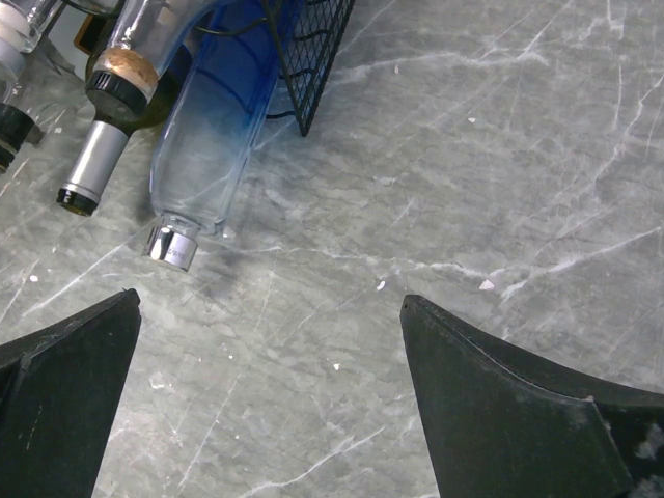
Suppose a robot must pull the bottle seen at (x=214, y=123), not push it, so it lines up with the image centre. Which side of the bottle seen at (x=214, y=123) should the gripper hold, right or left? Right.
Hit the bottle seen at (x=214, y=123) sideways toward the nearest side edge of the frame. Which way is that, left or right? Left.
